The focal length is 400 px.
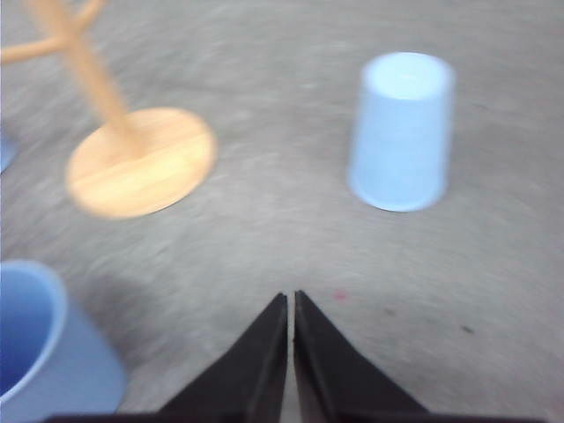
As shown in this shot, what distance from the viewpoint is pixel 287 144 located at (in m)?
0.42

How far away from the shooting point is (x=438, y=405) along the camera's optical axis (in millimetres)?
254

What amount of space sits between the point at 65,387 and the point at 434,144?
0.936 feet

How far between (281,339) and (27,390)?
0.15 m

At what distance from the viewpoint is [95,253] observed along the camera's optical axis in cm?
35.8

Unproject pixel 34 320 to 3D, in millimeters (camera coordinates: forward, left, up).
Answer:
(253, 161, -69)

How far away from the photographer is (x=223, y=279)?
1.071 feet

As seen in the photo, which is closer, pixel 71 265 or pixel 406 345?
pixel 406 345

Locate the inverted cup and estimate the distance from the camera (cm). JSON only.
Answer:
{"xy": [403, 131], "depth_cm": 29.3}

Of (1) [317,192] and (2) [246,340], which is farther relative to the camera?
(1) [317,192]

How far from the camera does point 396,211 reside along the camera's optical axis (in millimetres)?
348

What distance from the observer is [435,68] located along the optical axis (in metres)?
0.29

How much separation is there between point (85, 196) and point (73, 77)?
251 mm

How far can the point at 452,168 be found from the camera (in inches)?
14.67

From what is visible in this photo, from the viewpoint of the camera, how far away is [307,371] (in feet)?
0.30

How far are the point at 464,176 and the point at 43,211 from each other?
1.330 feet

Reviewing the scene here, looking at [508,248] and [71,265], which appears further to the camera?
[71,265]

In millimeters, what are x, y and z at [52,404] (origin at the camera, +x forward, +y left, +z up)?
(203, 121, -99)
